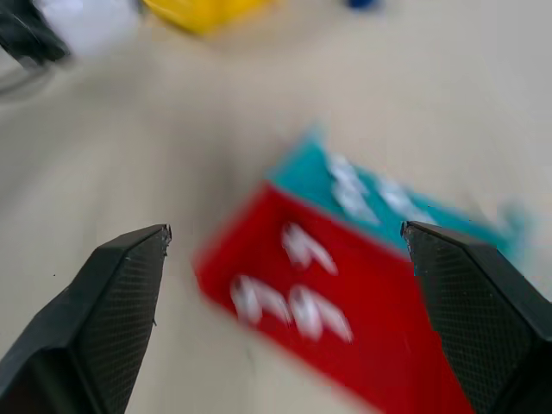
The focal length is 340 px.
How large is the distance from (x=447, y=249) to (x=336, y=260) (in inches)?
5.83

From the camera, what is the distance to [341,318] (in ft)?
0.67

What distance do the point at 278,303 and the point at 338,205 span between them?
8.5 centimetres

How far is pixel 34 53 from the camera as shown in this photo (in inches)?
7.79

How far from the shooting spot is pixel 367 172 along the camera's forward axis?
276 mm

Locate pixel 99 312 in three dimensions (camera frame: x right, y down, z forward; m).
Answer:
(-0.031, 0.019, 0.060)

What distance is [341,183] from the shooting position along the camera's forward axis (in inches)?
10.07

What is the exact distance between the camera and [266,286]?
0.21 m

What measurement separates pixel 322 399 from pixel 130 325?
0.14m

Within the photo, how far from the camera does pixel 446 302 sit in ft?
0.26

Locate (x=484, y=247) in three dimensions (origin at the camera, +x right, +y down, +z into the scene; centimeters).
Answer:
(4.6, 0.9, 7.4)

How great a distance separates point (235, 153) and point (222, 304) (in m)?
0.13

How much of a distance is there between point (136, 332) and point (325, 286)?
0.511ft

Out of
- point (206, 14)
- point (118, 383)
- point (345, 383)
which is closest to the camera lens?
point (118, 383)

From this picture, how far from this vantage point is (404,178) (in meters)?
0.27

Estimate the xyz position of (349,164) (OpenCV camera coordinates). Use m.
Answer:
(0.063, -0.034, 0.274)

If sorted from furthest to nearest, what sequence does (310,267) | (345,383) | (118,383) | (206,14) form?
(206,14) → (310,267) → (345,383) → (118,383)

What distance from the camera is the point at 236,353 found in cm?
19.5

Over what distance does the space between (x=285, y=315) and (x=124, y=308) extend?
146mm

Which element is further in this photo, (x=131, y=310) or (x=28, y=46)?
(x=28, y=46)

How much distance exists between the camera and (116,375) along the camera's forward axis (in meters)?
0.07

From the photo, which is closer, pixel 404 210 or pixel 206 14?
pixel 404 210

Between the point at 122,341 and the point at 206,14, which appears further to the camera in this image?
the point at 206,14
